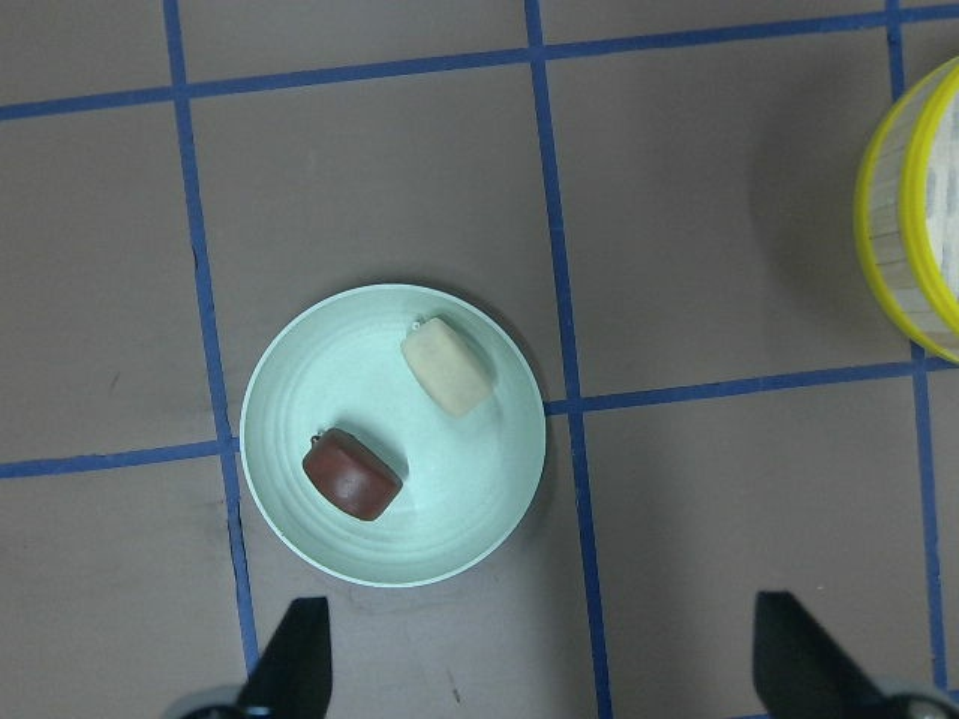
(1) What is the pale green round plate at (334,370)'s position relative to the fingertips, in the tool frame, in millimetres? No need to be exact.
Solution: left: 115, up: 18, forward: 321
